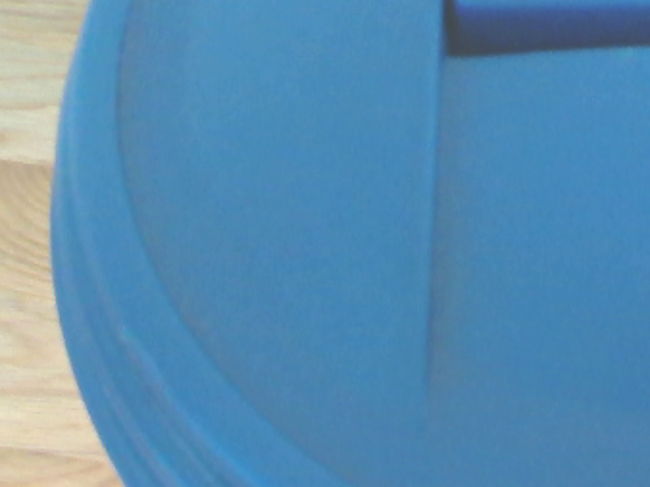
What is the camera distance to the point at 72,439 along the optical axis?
0.341 metres

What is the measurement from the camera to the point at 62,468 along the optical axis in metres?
0.337

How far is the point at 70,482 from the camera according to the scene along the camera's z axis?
0.334 meters

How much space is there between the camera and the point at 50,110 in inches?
16.17

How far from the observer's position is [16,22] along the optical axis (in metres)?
0.434

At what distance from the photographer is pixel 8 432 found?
34.5cm

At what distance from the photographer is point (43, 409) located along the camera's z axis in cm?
34.8

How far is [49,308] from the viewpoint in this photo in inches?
14.39
